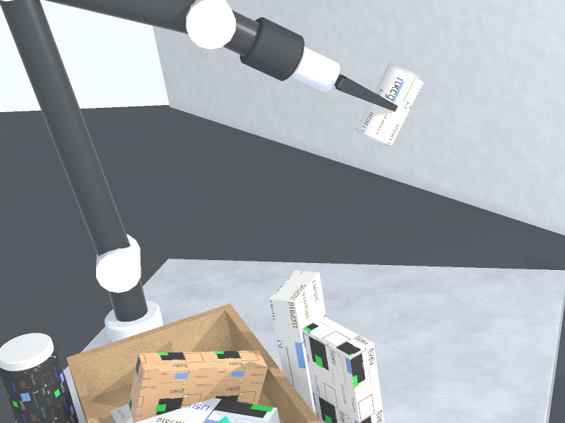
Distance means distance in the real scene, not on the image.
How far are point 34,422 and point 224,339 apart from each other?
1.041 feet

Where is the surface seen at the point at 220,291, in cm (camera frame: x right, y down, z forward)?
(-11.1, 14.3, 159.6)

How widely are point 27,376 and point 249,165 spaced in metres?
3.679

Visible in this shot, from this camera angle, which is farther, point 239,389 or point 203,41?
point 203,41

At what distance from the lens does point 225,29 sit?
1.283 metres

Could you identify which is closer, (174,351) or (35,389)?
(35,389)

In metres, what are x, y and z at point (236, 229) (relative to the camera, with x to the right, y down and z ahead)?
(-0.213, 0.083, 4.100)

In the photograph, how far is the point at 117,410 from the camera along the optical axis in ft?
4.065

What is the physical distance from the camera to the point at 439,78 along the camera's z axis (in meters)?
3.827

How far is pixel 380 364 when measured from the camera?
1.314m

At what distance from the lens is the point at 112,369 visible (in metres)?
1.342

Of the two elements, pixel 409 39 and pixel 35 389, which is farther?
pixel 409 39

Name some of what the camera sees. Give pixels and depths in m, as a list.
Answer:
- box (194, 380): 1.158 m
- can (398, 94): 1.396 m

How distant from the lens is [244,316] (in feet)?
4.923

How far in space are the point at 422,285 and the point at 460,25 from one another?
2340 millimetres

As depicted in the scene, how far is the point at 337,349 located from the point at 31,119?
5689 millimetres

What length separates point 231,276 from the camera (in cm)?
164.4

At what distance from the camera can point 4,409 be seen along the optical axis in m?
3.038
